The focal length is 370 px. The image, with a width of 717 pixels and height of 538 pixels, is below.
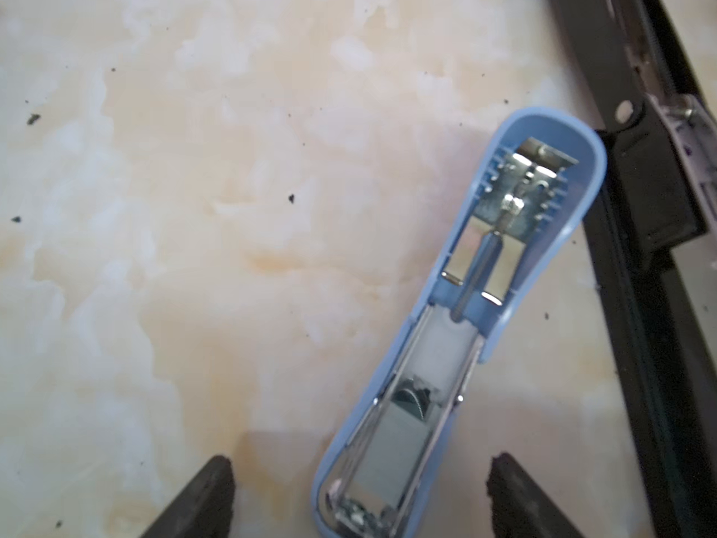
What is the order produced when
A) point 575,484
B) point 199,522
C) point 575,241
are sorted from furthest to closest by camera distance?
point 575,241, point 575,484, point 199,522

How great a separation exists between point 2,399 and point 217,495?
69mm

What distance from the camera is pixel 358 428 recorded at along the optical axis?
0.102m

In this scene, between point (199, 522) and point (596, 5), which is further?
point (596, 5)

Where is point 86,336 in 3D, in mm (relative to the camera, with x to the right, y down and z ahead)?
(-78, 18, 108)

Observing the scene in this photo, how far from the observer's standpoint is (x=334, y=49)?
14.5 cm

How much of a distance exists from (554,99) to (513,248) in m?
0.081

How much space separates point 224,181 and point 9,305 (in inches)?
2.75

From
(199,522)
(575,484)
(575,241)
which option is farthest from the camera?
(575,241)

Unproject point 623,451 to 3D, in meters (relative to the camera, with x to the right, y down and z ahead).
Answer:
(0.077, 0.049, 0.108)

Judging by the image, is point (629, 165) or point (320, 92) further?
point (320, 92)

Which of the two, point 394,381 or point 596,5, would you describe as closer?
point 394,381

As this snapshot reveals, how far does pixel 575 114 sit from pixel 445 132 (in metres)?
0.053

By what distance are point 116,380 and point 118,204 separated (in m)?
0.052

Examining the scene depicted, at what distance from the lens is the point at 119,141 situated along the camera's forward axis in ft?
0.418

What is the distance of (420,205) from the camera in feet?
0.418

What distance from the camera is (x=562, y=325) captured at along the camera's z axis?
0.388 ft

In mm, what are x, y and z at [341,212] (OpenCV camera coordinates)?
(-5, -18, 125)

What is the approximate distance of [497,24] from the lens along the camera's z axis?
155mm

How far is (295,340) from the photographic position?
11.1 cm

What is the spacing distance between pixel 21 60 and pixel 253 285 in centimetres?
11.9

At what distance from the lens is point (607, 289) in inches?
4.71

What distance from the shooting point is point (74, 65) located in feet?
0.444
